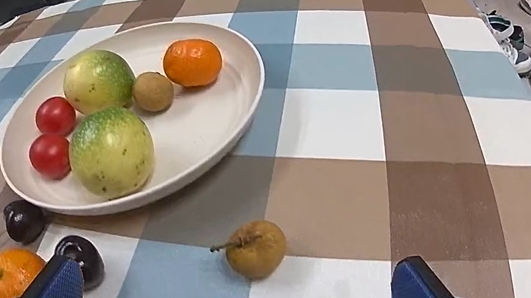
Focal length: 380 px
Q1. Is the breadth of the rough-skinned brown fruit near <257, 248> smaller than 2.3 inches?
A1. Yes.

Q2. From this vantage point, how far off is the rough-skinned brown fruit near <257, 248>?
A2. 6.2 inches.

